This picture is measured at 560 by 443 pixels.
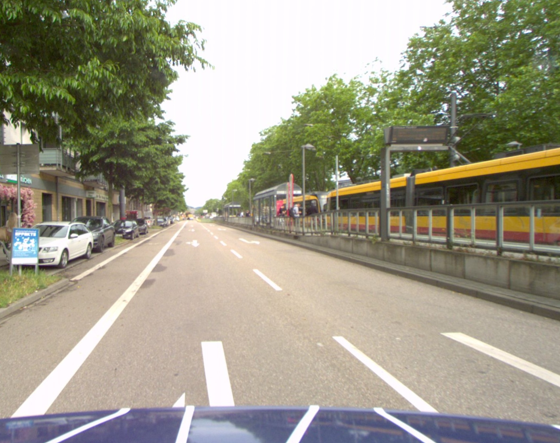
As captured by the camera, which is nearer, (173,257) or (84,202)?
(173,257)

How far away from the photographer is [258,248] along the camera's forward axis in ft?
57.8

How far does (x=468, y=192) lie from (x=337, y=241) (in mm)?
9837

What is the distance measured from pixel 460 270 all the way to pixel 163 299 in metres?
5.89

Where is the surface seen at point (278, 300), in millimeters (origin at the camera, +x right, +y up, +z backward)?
(-145, -1525, -7310)

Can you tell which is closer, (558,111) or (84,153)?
(84,153)

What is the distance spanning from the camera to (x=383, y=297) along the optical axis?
305 inches

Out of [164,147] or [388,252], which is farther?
[164,147]

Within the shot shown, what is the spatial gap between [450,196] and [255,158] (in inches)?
2168

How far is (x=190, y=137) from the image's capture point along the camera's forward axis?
75.5 ft

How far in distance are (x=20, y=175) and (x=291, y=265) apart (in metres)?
8.30

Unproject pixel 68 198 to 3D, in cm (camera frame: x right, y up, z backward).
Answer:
(-1593, 178, -2466)

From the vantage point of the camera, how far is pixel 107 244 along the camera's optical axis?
16276mm

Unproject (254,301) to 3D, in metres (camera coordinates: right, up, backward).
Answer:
(-0.60, -1.56, -7.28)

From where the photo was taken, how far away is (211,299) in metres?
7.37

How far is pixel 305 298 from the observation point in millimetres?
7554

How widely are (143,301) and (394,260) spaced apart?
6.60m

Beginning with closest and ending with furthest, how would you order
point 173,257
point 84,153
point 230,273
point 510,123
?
point 230,273 → point 173,257 → point 84,153 → point 510,123

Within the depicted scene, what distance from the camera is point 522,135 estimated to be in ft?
101

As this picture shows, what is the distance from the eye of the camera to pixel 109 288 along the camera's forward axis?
8254 millimetres

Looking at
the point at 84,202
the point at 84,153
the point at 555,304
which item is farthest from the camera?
the point at 84,202

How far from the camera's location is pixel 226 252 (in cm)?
1596

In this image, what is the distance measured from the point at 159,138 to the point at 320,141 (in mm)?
24864
